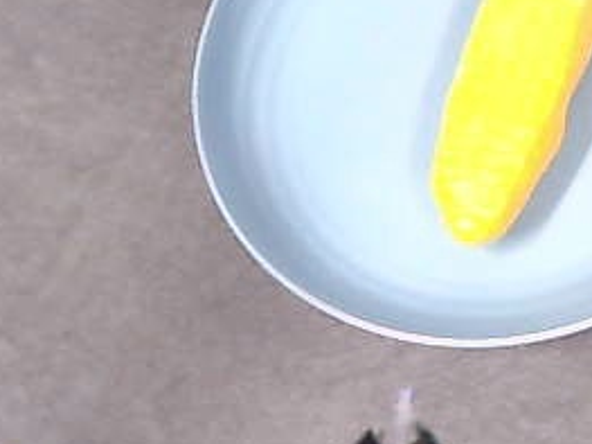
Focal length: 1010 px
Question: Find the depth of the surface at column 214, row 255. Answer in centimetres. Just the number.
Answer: 35.4

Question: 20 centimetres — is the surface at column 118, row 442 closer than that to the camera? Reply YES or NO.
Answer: NO

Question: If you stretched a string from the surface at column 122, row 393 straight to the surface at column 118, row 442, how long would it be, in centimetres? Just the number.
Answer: 1.7

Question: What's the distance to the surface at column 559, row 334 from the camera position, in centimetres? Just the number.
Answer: 28.3

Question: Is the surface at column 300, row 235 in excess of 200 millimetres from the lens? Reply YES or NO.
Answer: YES

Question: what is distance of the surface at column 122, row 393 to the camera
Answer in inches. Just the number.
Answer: 13.5

